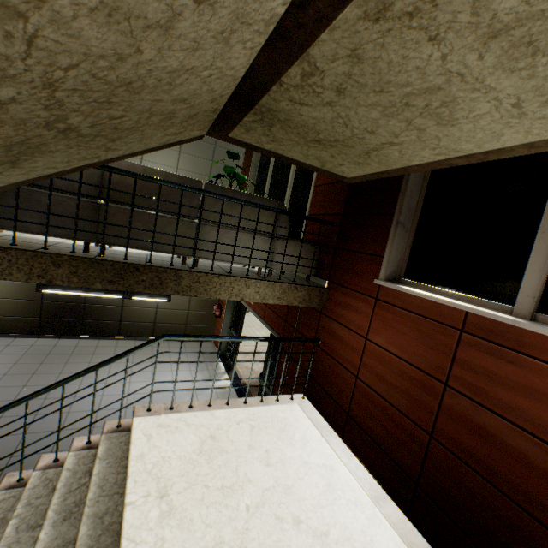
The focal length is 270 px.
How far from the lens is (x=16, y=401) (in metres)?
2.76

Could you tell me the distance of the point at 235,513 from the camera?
231 centimetres

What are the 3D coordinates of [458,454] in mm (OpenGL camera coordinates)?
(1515, -1480, -2250)

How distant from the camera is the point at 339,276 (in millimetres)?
3910

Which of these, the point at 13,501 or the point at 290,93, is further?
the point at 13,501

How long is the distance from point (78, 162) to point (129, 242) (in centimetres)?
104

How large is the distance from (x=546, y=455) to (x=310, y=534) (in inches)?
72.0

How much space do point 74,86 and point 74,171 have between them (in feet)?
5.95

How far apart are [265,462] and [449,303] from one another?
242 cm

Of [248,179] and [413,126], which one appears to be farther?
[248,179]

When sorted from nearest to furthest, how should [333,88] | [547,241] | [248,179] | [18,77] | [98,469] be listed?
[18,77], [333,88], [547,241], [98,469], [248,179]

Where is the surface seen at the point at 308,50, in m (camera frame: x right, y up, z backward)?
(0.18, 1.17, -1.43)

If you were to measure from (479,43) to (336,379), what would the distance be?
11.4ft

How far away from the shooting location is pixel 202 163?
28.6ft

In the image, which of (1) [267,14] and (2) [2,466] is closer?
(1) [267,14]

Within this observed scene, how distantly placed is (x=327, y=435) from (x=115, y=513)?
7.72 feet

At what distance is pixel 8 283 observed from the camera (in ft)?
24.2

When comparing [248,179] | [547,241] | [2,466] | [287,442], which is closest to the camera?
[547,241]

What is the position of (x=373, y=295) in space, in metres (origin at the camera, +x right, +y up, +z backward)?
(1.20, -0.26, -3.29)

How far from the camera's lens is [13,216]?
277 centimetres

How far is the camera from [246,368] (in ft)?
27.7

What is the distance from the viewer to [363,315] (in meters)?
3.40

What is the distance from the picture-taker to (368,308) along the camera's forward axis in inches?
131
